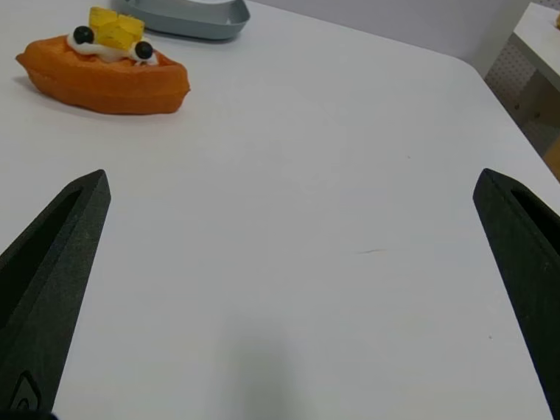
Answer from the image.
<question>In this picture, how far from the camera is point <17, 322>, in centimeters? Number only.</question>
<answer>7.1</answer>
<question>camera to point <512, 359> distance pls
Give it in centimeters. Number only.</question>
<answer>26.4</answer>
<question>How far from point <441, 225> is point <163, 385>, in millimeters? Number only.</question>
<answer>225</answer>
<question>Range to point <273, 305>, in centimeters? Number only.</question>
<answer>24.4</answer>
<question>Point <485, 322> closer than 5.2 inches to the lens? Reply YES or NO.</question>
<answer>NO</answer>
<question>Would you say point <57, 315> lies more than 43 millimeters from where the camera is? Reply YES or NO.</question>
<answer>YES</answer>
